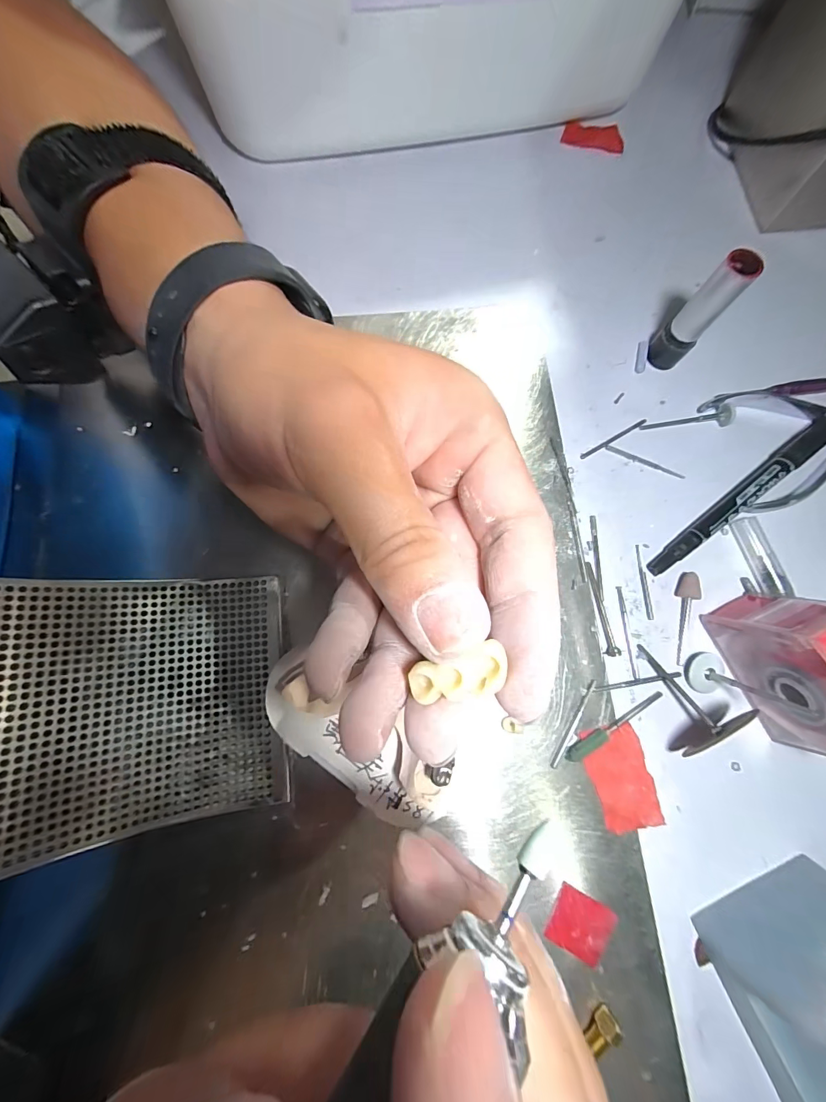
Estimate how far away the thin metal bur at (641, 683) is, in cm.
19.0
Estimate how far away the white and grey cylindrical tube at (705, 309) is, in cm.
20.3
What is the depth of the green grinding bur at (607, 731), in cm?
18.3
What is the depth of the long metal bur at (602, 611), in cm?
19.7
